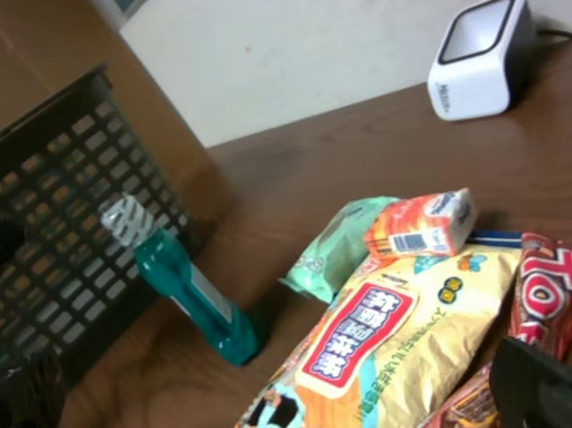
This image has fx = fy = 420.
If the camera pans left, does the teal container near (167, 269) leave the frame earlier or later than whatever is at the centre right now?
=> Later
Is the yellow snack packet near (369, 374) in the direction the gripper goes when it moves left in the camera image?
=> No
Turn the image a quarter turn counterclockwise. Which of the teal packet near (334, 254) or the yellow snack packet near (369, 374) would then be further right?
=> The yellow snack packet
